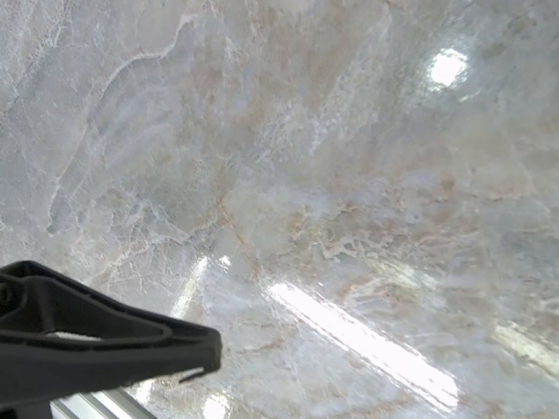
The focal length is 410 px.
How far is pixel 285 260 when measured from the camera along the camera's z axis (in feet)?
0.732

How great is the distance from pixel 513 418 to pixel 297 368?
10.2 centimetres

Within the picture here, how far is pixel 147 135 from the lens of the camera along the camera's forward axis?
0.234 metres

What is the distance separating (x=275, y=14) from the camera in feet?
0.674

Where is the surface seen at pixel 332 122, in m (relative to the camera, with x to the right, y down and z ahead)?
(0.022, -0.038, 0.206)

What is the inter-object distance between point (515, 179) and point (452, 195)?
23mm

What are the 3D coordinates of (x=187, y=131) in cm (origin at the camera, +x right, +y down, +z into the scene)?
(-5.3, -4.0, 22.7)

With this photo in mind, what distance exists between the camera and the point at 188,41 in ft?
0.717

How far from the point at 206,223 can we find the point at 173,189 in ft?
0.090

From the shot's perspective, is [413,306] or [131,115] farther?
[131,115]

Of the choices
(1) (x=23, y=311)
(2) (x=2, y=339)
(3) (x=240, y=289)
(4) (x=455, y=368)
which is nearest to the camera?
(2) (x=2, y=339)

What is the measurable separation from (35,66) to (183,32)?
11.1 centimetres

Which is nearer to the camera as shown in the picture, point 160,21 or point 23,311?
point 23,311

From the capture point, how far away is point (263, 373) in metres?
0.238

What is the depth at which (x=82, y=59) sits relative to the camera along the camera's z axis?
23.8cm

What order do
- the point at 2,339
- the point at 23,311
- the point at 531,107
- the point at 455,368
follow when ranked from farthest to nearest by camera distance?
the point at 455,368
the point at 531,107
the point at 23,311
the point at 2,339

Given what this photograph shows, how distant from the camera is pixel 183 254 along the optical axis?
24.0 cm

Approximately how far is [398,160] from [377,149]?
0.42 inches

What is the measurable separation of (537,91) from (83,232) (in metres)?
0.251

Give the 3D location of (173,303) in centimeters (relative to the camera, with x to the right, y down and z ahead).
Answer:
(-6.9, 5.6, 24.8)

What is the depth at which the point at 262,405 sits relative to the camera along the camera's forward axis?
0.242m

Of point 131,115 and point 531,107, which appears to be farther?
point 131,115

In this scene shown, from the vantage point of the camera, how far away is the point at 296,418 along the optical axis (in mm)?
237
